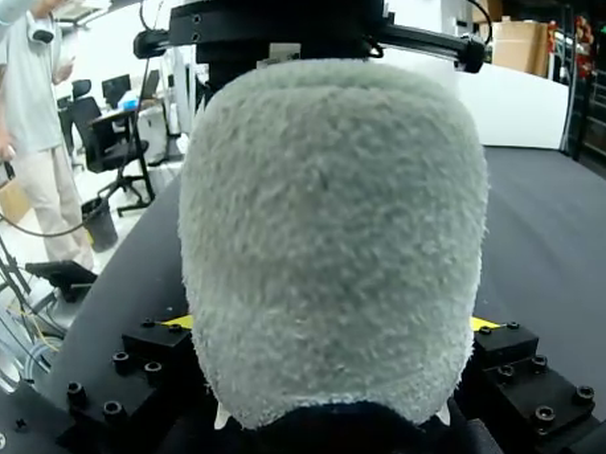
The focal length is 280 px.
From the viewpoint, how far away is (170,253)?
0.196 meters

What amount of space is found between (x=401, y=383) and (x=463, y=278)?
27mm

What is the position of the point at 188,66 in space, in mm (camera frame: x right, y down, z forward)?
(-910, -1195, 1763)

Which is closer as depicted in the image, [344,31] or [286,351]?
[286,351]

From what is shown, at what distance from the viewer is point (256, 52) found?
0.094 m

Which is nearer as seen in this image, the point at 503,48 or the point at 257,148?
the point at 257,148

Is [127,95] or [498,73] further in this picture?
[127,95]

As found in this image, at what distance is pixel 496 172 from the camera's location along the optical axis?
290 millimetres

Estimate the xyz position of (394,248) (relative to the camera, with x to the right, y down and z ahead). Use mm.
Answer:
(17, 4, 49)

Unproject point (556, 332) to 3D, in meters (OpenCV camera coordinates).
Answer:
(0.139, 0.064, 0.100)

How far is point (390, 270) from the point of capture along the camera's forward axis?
4.9cm

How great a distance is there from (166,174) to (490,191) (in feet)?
6.274

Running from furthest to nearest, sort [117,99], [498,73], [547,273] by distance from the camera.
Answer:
[117,99]
[498,73]
[547,273]

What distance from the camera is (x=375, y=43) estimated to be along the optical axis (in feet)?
0.299

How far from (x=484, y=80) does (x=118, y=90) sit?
433.9 centimetres

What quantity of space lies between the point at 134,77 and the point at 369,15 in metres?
4.749

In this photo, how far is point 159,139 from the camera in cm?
205.9

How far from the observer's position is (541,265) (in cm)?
14.6

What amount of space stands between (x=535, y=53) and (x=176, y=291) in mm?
3596

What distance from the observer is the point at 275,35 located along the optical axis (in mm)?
84

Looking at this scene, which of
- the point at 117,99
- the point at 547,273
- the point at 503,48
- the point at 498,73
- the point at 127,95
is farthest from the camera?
the point at 117,99

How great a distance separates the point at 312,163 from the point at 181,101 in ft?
7.439

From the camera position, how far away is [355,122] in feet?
0.148
